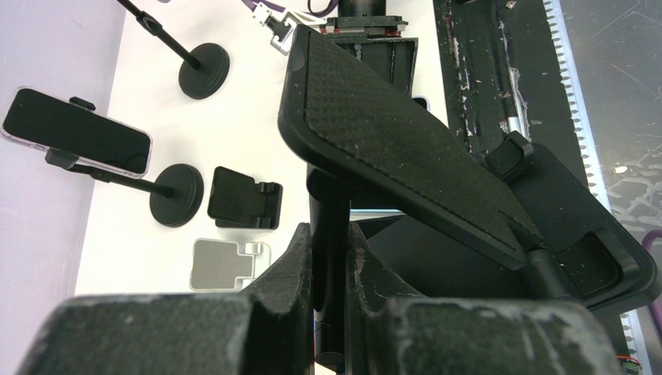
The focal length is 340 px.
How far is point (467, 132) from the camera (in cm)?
42.4
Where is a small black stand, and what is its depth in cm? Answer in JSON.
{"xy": [244, 201], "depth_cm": 46.8}
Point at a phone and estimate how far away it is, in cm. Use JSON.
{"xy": [47, 124], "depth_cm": 38.5}
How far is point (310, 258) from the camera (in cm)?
10.6
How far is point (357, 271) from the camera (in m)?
0.091
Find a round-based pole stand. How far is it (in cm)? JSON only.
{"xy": [173, 208], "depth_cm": 56.8}
